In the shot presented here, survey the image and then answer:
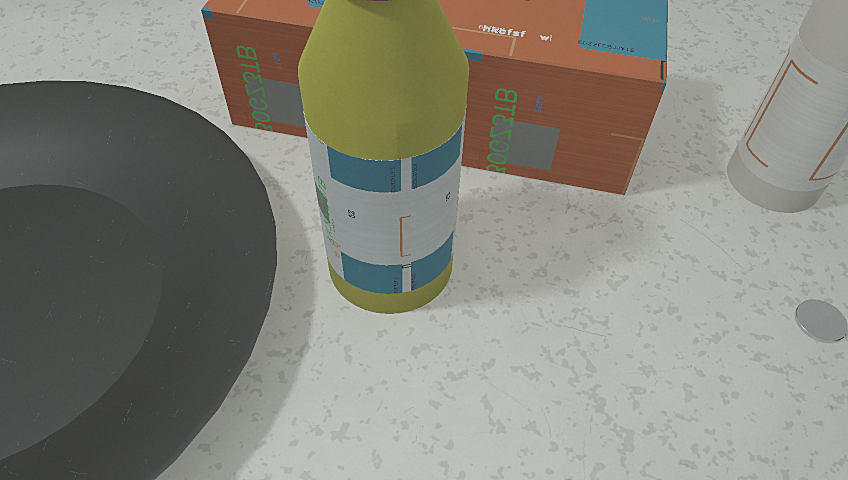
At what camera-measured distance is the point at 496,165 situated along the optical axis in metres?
0.32

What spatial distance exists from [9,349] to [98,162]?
0.10 metres

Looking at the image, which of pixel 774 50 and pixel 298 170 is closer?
pixel 298 170

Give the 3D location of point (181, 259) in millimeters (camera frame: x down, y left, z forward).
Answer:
(8, 102, 284)

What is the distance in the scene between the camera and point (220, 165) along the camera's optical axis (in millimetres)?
299

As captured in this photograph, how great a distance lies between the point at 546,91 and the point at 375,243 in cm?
10.4

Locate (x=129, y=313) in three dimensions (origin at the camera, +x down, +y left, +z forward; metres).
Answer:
(0.030, 0.118, 0.270)

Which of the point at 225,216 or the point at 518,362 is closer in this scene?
the point at 518,362

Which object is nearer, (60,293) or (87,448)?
(87,448)

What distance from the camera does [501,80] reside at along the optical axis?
0.934 feet

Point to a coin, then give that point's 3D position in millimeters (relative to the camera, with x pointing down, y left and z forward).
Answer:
(821, 321), at (33, -163, 276)

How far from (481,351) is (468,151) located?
102mm

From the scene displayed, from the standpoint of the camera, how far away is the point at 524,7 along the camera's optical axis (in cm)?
29.7

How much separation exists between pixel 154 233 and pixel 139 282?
0.085 feet

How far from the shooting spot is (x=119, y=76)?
0.37 meters

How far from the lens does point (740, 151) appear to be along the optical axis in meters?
0.32

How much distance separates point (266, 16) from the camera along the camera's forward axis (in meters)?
0.29

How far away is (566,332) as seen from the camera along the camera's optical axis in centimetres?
27.3
